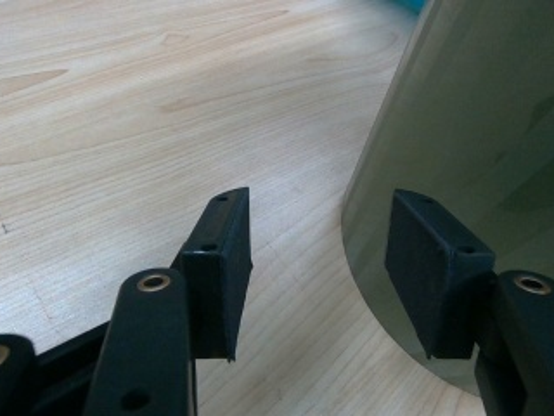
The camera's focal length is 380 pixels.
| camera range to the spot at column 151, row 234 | 18 cm. |
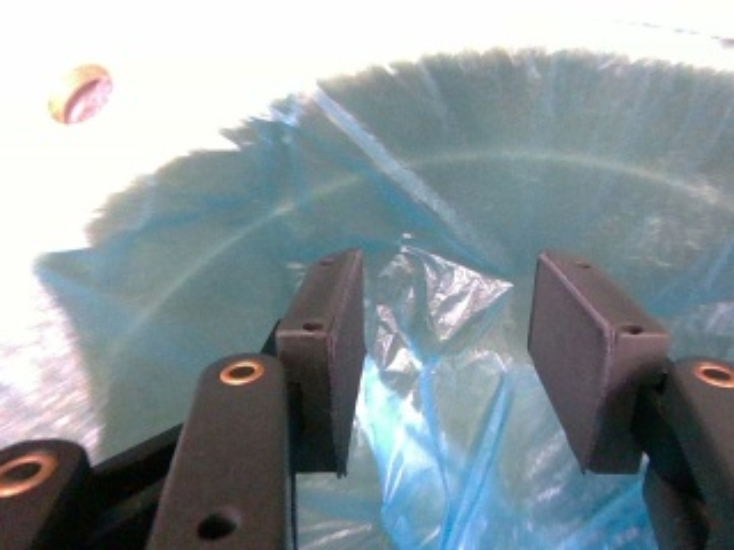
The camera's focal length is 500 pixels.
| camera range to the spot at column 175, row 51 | 34 cm. |
